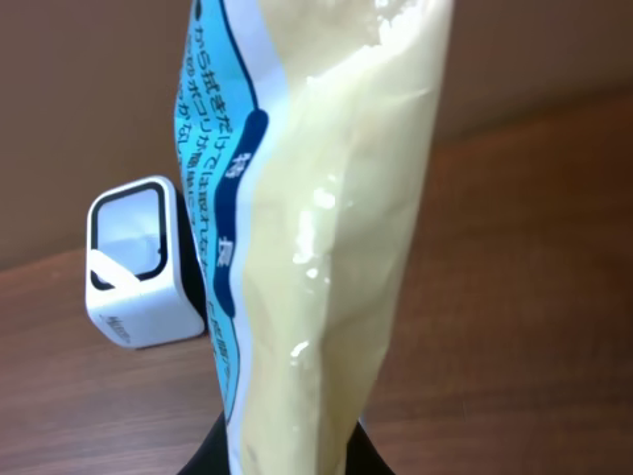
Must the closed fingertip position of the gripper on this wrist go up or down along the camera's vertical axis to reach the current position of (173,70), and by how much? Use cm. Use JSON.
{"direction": "up", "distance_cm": 17.1}

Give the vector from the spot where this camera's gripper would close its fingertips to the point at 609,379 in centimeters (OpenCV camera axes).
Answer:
(17.4, 4.7, 16.0)

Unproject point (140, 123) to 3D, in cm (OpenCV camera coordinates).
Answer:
(-15.9, -10.3, 37.6)

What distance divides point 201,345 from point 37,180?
0.815 ft

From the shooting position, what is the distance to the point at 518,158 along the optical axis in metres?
0.369

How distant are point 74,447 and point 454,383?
0.961 feet

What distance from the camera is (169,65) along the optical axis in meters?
0.337

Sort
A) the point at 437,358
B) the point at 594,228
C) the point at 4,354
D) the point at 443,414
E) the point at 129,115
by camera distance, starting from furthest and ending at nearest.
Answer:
the point at 4,354, the point at 129,115, the point at 594,228, the point at 437,358, the point at 443,414

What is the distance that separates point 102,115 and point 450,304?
32.9 centimetres

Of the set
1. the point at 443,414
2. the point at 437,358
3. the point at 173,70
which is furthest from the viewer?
the point at 173,70

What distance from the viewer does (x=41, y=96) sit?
348 millimetres

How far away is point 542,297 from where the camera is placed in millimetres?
294

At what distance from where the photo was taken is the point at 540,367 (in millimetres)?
269

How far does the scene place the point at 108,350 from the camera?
0.375 metres

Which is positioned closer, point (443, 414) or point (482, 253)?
point (443, 414)

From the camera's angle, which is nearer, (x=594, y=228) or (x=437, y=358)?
(x=437, y=358)

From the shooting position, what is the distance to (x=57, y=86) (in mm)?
343

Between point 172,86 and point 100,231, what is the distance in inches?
5.36

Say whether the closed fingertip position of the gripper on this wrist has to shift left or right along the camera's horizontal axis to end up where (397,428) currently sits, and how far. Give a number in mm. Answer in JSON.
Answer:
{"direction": "right", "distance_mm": 57}

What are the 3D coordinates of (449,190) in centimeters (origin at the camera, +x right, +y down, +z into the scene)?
(11.2, -4.0, 37.1)

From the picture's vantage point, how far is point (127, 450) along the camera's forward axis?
0.311 meters

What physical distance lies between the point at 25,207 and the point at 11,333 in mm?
134

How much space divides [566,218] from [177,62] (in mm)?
321

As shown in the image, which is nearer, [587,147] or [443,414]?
[443,414]

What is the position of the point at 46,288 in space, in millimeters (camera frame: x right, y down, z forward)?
(-299, 56, 452)

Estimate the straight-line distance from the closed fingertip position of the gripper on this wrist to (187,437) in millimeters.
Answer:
253

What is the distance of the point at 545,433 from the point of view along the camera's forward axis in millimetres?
247
